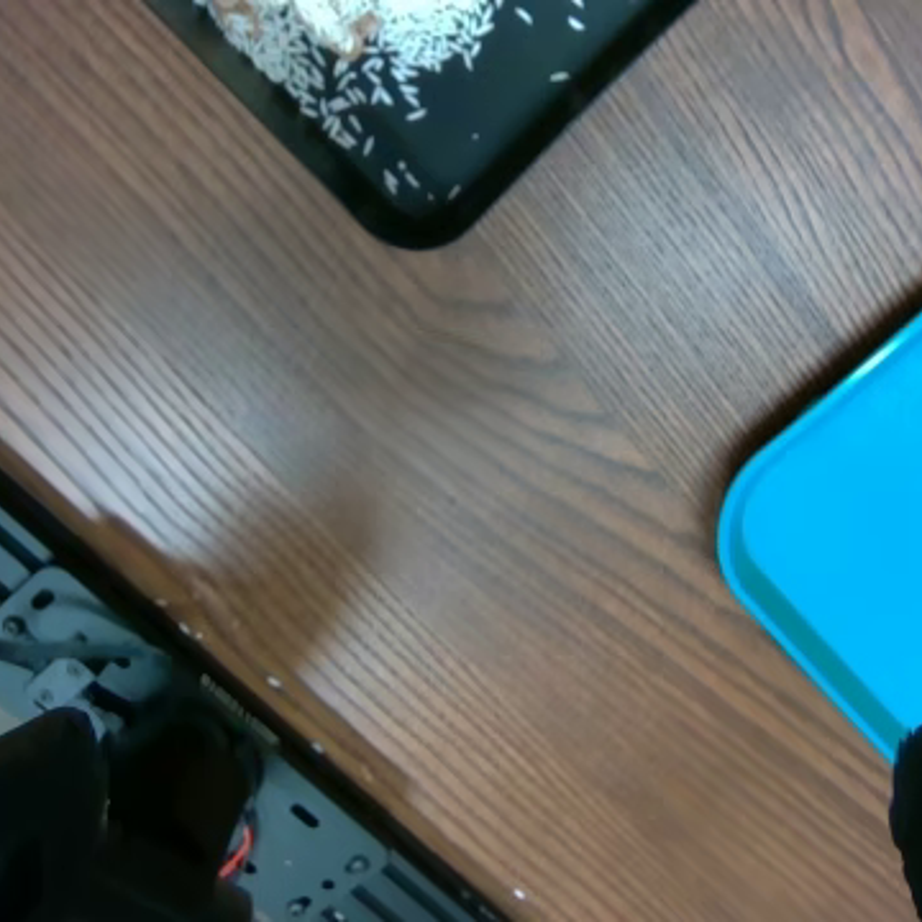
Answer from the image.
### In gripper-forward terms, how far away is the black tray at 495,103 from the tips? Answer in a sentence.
The approach-axis offset between the TCP and the black tray at 495,103 is 0.252 meters.

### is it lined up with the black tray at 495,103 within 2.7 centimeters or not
no

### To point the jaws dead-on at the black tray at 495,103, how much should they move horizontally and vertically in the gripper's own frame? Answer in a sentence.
Move the gripper 0.003 meters to the left and 0.057 meters up.

